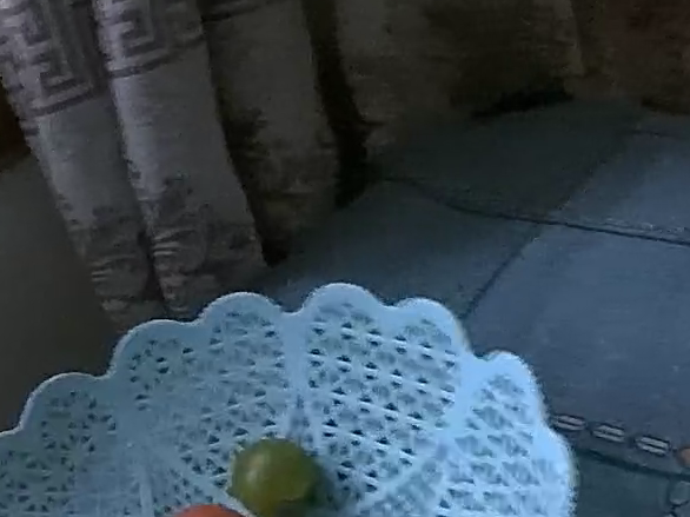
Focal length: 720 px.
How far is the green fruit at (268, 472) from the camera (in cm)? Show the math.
Actual span ~ 3.1 cm
Edge pixels: (243, 447), (308, 512)
Span in pixels = sqrt((308 - 243)**2 + (512 - 447)**2) = 92 px
Distance = focal length * actual span / span in pixels = 720 * 3.1 / 92 = 24.3 cm
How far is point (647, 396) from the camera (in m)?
0.254
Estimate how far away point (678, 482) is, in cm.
22.3
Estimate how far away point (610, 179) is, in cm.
38.3
